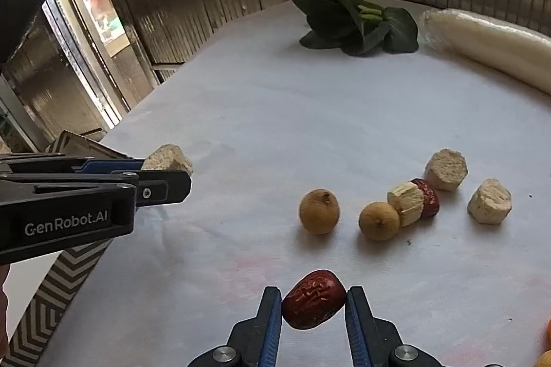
- Would it be correct to say the dark red fruit at x=317, y=295 sits farther from the lens than the small tan fruit at x=320, y=210?
A) no
B) yes
- A) no
- If an ultrasonic sensor beside the lens pinged both, which echo would return last: the dark red fruit at x=317, y=295 or the small tan fruit at x=320, y=210?
A) the dark red fruit
B) the small tan fruit
- B) the small tan fruit
- Scrolling through this picture from its upper end, which of the small tan fruit at x=320, y=210 or the dark red fruit at x=317, y=295 do you come across first?
A) the dark red fruit
B) the small tan fruit
- B) the small tan fruit
